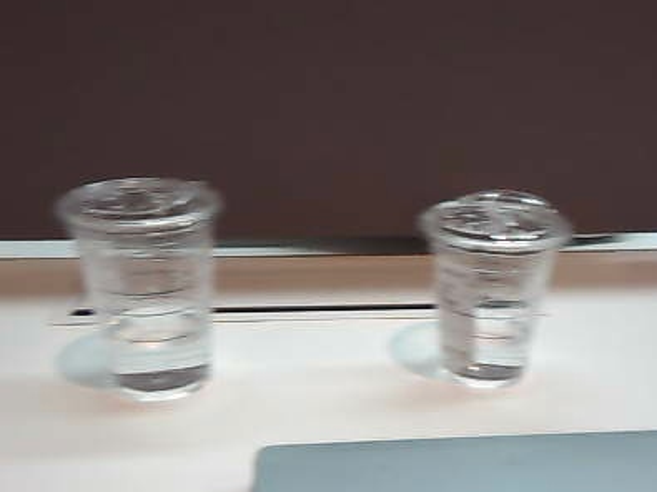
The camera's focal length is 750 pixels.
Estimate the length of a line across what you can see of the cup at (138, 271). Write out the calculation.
Real size: about 14.0 cm
Edge pixels: (138, 178), (138, 398)
Size in pixels = 398 - 178 = 220 px
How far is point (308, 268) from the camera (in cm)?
71.7
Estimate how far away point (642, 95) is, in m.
0.689
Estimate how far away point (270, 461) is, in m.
0.390
